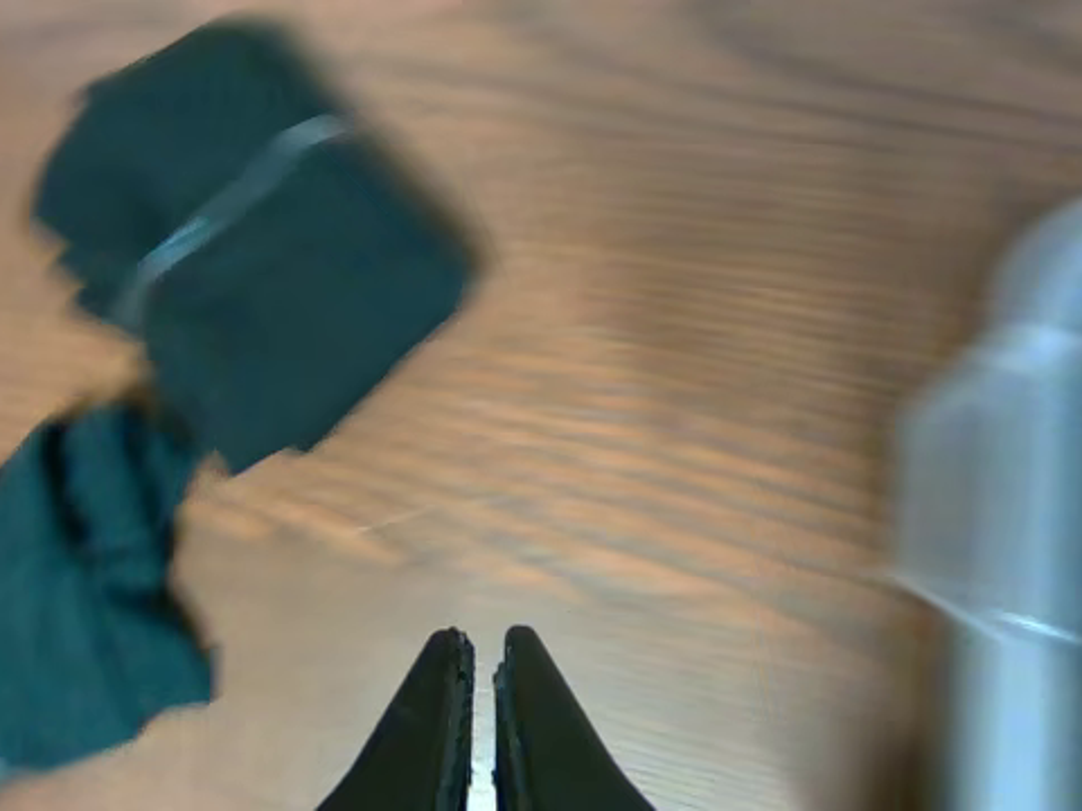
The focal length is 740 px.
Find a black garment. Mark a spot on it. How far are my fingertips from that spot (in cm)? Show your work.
Where the fingertips would meet: pixel (460, 665), depth ≈ 9.5 cm
Black garment: pixel (289, 312), depth ≈ 28.6 cm
Ahead = object depth − fingertip depth = 28.6 − 9.5 = 19.1 cm
Right of the fingertips ≈ -6.8 cm
Down from the fingertips ≈ -7.1 cm
Straight-line distance = √(ahead² + right² + down²) = √(19.1² + (-6.8)² + (-7.1)²) = 21.5 cm
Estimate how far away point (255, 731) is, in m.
0.303
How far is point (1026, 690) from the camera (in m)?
0.138
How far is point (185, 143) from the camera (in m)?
0.298
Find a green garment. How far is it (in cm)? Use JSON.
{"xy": [19, 589], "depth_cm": 29.4}
